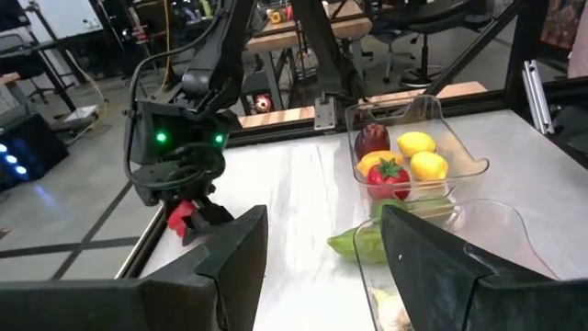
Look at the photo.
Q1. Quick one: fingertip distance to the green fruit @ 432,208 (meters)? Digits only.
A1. 0.355

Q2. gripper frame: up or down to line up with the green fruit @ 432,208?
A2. down

